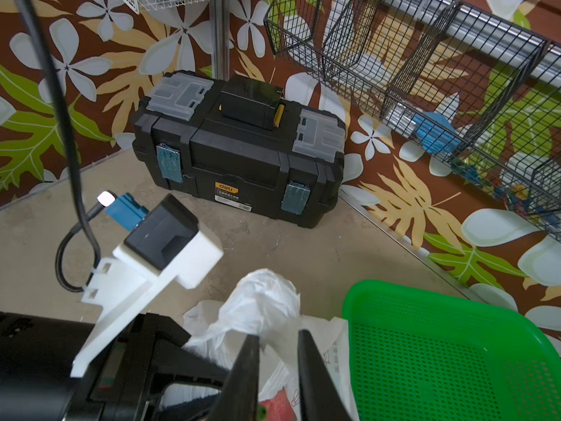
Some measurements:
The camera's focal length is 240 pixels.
Input: Give the range difference of pixel (x=426, y=105) relative to pixel (x=153, y=248).
Output: ~31 centimetres
Input: Nearer to camera: pixel (x=255, y=64), or pixel (x=312, y=191)?
Output: pixel (x=312, y=191)
Input: Can you tell how far pixel (x=4, y=61) is from the camera?
Output: ~38 centimetres
Input: Between pixel (x=521, y=364) and pixel (x=437, y=198), how far is it?
Output: ~31 centimetres
Input: what is distance of pixel (x=437, y=198) to the camera
Output: ~51 centimetres
Input: does pixel (x=521, y=364) exceed 20 centimetres in distance from the camera
Return a boolean.
Output: true
Input: Tell me how far it is between pixel (x=312, y=191) and pixel (x=426, y=105).
Output: ~25 centimetres
